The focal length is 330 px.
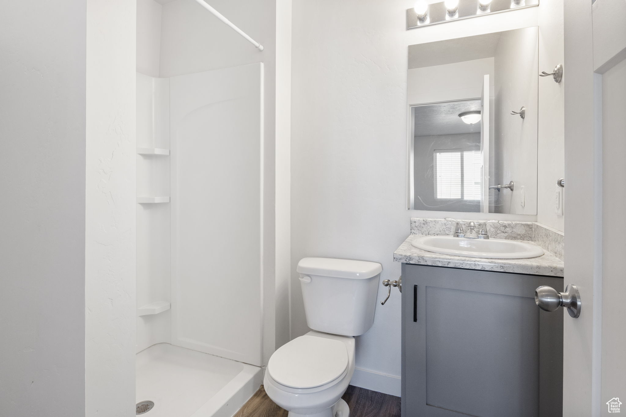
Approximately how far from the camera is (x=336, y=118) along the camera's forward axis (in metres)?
1.99

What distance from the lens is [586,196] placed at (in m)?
0.57

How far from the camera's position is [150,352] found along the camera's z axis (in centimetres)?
226

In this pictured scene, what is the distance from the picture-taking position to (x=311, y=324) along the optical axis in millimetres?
1823

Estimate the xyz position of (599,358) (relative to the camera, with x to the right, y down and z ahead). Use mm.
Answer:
(470, 246, 534)

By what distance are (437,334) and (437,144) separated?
1.00 metres

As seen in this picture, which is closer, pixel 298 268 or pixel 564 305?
pixel 564 305

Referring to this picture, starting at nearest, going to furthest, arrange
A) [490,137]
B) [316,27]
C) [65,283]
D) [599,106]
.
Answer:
1. [599,106]
2. [65,283]
3. [490,137]
4. [316,27]

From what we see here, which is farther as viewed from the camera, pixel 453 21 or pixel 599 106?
pixel 453 21

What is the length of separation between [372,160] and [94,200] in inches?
55.5

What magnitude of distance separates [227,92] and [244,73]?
171 millimetres

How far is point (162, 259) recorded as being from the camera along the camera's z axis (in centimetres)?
232

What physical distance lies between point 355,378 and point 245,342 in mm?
710

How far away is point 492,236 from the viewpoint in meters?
1.66

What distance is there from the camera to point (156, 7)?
234 centimetres

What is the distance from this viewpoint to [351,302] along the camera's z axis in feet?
5.67

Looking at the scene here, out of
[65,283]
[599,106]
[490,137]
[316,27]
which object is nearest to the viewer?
[599,106]

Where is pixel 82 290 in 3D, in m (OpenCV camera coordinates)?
(-0.61, 0.22, 0.86)

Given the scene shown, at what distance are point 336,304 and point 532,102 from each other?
140 centimetres

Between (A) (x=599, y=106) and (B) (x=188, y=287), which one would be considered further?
(B) (x=188, y=287)

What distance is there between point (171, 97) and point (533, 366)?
8.21 ft

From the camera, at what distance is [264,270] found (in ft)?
6.56

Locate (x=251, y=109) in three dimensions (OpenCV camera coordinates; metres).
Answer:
(-0.38, -0.61, 2.00)
